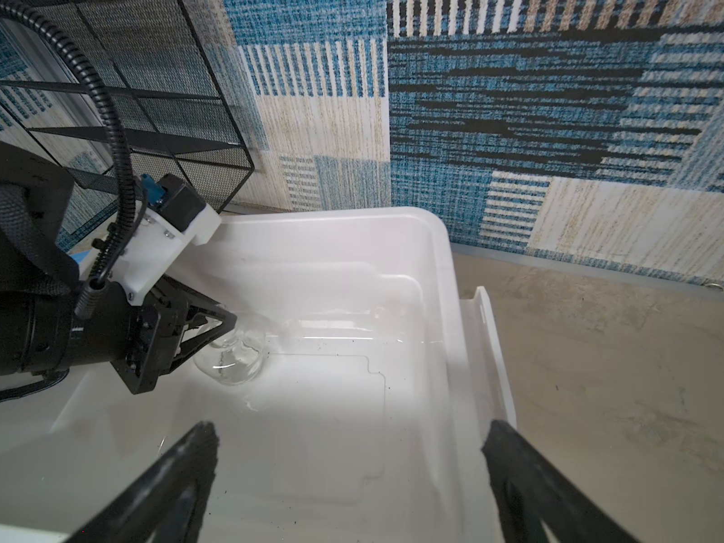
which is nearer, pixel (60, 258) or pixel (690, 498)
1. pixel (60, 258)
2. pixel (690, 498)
1
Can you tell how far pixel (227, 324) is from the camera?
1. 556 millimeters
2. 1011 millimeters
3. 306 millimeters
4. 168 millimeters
3
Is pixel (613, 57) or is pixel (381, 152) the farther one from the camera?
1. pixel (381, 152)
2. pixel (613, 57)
1
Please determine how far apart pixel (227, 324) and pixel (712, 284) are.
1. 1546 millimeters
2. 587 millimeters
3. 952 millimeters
2
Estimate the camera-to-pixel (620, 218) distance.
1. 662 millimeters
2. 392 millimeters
2
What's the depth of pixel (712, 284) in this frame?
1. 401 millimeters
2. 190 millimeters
1
